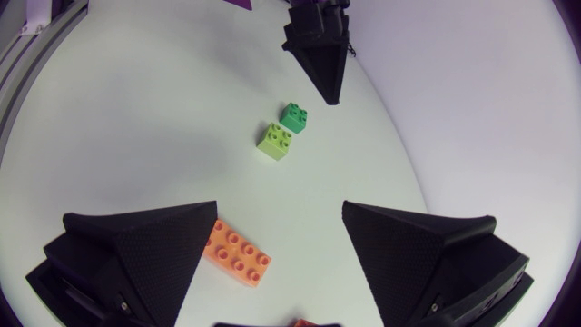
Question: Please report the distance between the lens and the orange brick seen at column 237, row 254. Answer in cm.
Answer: Around 14.7 centimetres

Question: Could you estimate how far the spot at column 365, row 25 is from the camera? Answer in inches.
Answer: Around 30.0 inches

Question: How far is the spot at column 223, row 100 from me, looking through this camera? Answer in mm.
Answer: Around 241 millimetres

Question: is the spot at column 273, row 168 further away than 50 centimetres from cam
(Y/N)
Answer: N

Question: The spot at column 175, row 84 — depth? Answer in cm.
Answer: Around 20.8 centimetres

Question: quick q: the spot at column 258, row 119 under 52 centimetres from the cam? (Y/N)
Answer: Y

